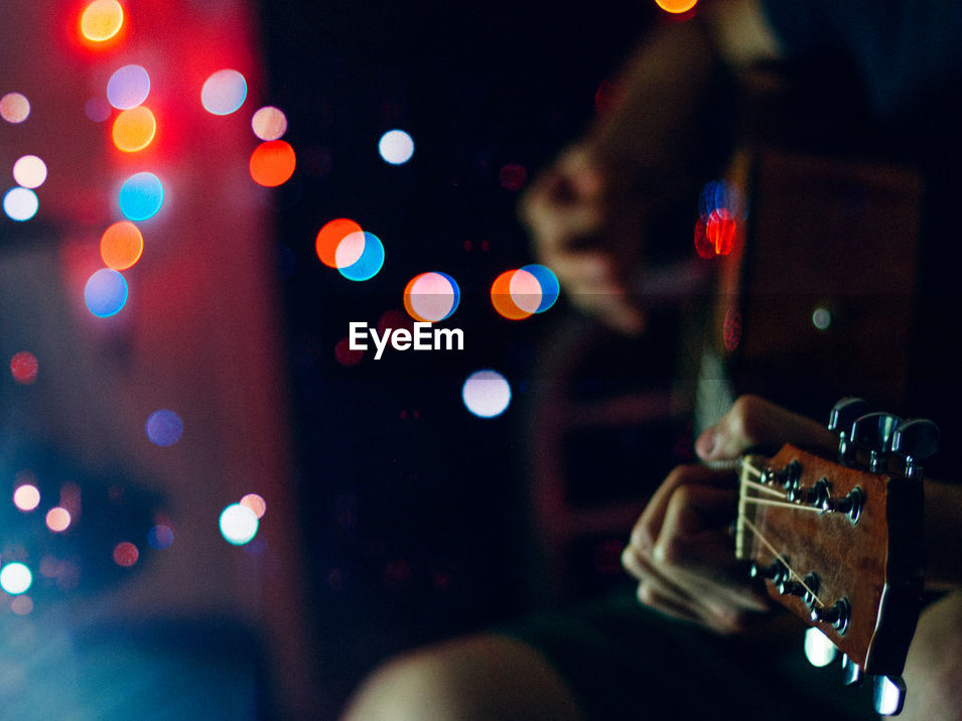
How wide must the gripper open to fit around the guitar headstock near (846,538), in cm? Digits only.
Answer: 7.3
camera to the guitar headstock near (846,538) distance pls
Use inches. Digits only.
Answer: 11.4
